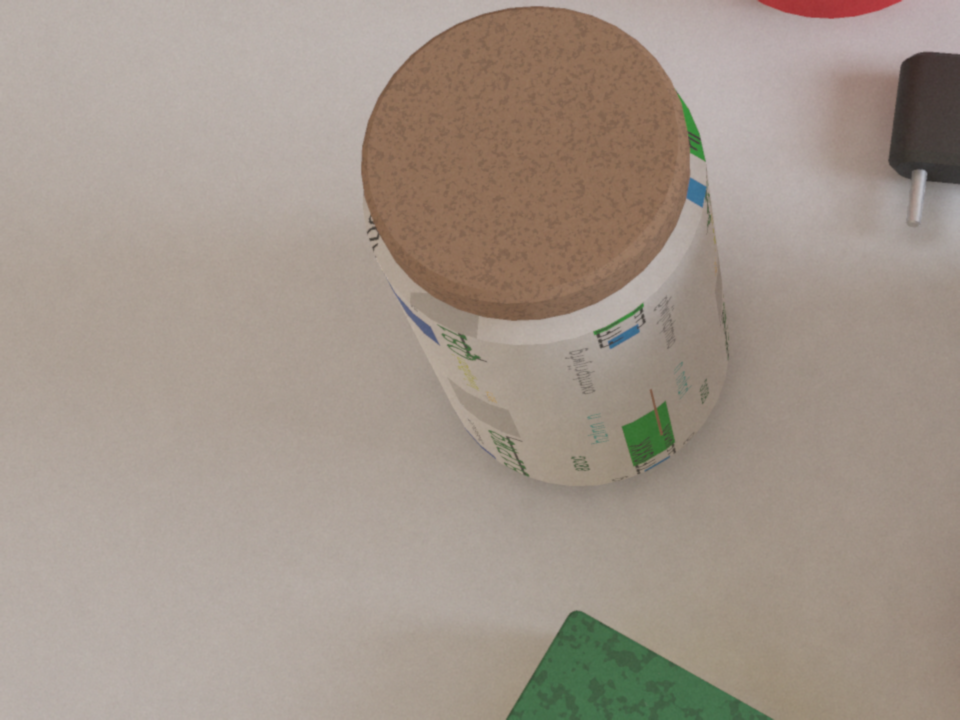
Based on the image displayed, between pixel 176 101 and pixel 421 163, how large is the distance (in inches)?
8.01

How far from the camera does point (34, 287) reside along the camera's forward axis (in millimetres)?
662

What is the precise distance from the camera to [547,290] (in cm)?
48.1

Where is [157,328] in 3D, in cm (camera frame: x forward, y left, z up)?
(65.0, 10.1, 1.0)

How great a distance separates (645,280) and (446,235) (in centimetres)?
4.9

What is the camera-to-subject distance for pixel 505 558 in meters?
0.606

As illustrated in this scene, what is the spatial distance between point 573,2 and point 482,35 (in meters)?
0.167

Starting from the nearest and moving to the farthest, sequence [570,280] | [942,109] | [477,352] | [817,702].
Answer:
[570,280]
[477,352]
[817,702]
[942,109]

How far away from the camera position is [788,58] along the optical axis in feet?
2.127

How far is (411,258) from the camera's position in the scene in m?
0.489

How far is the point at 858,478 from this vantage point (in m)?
0.597

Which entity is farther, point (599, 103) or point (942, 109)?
point (942, 109)

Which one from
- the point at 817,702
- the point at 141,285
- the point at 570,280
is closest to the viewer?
the point at 570,280

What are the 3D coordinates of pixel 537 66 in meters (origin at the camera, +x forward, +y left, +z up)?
(0.501, -0.014, 0.071)

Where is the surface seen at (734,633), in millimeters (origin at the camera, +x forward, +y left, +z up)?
(587, -72, -77)

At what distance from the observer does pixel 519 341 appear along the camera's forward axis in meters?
0.498

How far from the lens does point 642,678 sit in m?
0.551

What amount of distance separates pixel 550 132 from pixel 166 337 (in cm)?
19.8

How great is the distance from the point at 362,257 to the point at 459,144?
155 millimetres

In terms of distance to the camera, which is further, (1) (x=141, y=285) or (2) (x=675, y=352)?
(1) (x=141, y=285)

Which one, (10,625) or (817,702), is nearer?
(817,702)

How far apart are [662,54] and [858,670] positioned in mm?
204

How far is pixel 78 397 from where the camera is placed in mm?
646
